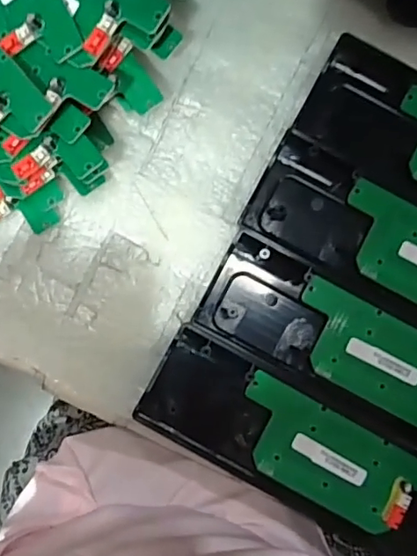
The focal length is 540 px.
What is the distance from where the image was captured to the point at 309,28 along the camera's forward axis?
1.172ft

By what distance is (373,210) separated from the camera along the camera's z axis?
0.344m

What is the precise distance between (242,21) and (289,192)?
118 mm

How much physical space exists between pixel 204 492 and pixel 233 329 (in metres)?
0.133

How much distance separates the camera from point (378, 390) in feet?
1.108

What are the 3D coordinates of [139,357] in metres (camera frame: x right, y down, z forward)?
(-0.044, 0.051, 0.340)

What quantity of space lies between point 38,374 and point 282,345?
15.8cm

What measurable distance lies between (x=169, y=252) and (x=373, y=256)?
5.11 inches

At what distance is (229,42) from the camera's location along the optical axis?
354mm

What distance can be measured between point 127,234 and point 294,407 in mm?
152

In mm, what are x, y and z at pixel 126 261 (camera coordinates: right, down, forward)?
(-53, -10, 343)

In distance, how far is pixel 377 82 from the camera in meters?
0.349

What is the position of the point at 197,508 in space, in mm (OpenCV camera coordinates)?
(-8, 166, 384)

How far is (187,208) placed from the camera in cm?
34.8

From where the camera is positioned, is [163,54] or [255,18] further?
[255,18]

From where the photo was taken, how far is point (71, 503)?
0.409 meters

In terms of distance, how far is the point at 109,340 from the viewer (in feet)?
1.116

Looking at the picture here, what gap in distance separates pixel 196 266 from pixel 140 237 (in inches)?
1.60

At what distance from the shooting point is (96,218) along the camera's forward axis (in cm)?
34.4
